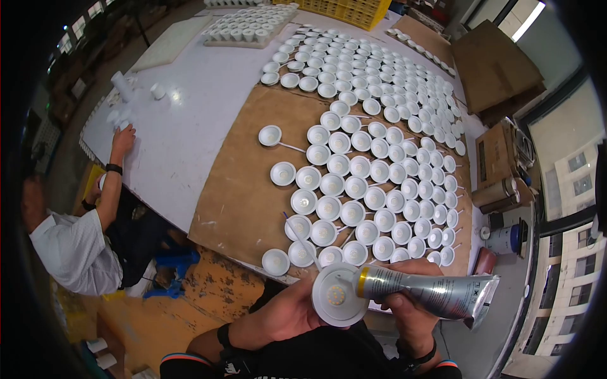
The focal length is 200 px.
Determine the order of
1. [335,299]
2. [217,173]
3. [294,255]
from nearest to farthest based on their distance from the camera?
[335,299] → [294,255] → [217,173]

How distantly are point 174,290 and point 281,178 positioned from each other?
3.609ft

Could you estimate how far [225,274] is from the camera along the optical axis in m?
1.132

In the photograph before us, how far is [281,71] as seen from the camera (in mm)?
692

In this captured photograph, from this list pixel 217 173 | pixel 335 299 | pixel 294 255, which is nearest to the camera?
pixel 335 299

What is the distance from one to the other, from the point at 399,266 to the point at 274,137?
51.8cm

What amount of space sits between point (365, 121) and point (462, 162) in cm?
53.3

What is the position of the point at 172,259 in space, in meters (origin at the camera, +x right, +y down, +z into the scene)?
(-0.854, 0.425, 0.885)

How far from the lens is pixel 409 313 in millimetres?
134

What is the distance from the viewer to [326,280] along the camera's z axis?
192 millimetres

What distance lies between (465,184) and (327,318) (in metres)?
0.874

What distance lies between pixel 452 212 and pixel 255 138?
762mm

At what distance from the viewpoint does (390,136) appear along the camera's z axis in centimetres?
66.1

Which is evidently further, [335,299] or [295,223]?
[295,223]

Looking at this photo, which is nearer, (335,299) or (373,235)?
(335,299)

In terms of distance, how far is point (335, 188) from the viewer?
56.1 cm

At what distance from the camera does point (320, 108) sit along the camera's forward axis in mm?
668

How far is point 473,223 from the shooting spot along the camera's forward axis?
0.651 metres

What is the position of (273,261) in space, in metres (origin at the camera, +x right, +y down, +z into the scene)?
(-0.108, 0.191, 0.481)

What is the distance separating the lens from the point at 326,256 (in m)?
0.506

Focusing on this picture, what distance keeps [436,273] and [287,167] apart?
1.548ft

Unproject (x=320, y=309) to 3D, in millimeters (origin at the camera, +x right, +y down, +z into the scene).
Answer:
(6, 120, 167)
